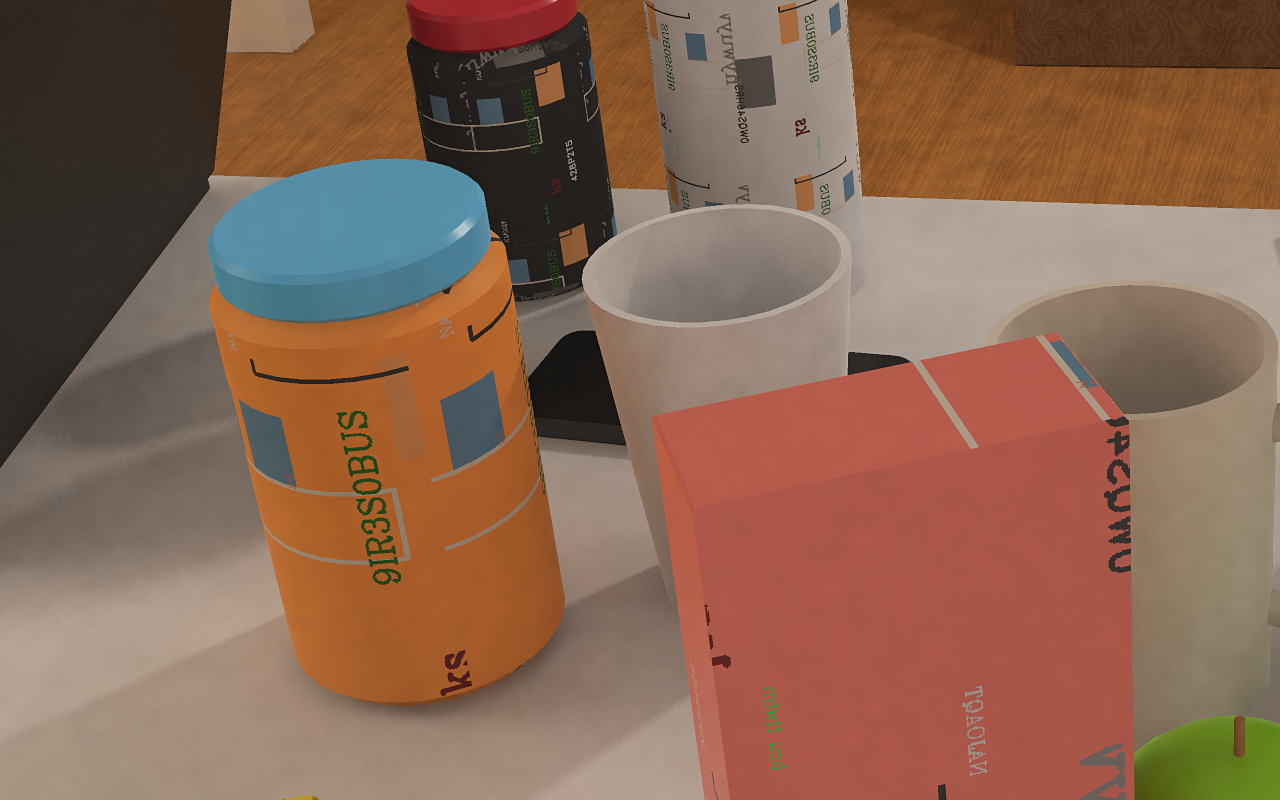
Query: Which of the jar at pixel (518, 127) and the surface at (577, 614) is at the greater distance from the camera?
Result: jar at pixel (518, 127)
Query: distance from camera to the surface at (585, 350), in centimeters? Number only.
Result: 83.5
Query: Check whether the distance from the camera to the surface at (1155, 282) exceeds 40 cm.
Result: Yes.
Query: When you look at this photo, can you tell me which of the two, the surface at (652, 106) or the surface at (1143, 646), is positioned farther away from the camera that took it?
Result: surface at (652, 106)
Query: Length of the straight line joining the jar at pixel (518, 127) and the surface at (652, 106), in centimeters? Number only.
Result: 220.6
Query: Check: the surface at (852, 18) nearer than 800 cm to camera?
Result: Yes.
